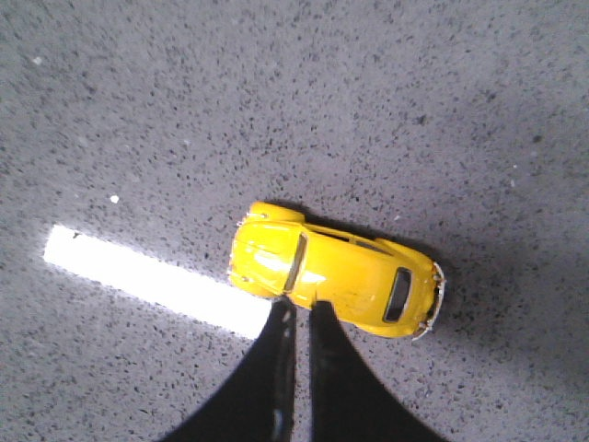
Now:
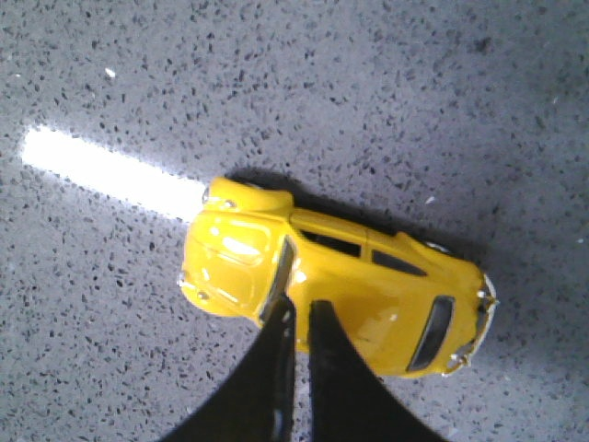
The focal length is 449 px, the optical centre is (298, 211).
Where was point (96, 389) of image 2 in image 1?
[157, 368]
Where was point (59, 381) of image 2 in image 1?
[129, 363]
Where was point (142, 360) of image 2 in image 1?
[194, 343]
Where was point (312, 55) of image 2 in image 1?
[315, 128]
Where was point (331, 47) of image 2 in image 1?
[327, 123]
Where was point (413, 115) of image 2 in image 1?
[381, 163]
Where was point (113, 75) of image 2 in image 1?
[188, 144]
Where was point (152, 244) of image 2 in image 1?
[206, 254]
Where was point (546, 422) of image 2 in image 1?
[496, 382]
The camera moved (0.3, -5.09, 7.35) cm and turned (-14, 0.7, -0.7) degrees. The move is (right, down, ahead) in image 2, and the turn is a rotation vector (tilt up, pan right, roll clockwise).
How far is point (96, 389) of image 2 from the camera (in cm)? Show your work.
In image 1: (157, 368)
Lens distortion: small
Corrected for the turn = (157, 368) rotated by (14, -0.7, 0.7) degrees = (157, 251)
Disparity in y = 251 - 389 = -138 px
Pixels from centre = 251 - 211 = 40 px
Depth = (focal length * move down - pixels from centre * move ahead) / disparity = (449 * (-5.09) - 40 * 7.35) / (-138) = (-2285.41 - 294) / (-138) = -2579.41 / (-138) = 18.7 cm
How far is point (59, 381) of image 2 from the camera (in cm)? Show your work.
In image 1: (129, 363)
Lens distortion: small
Corrected for the turn = (129, 363) rotated by (14, -0.7, 0.7) degrees = (130, 246)
Disparity in y = 246 - 381 = -135 px
Pixels from centre = 246 - 211 = 35 px
Depth = (focal length * move down - pixels from centre * move ahead) / disparity = (449 * (-5.09) - 35 * 7.35) / (-135) = (-2285.41 - 257.25) / (-135) = -2542.66 / (-135) = 18.8 cm
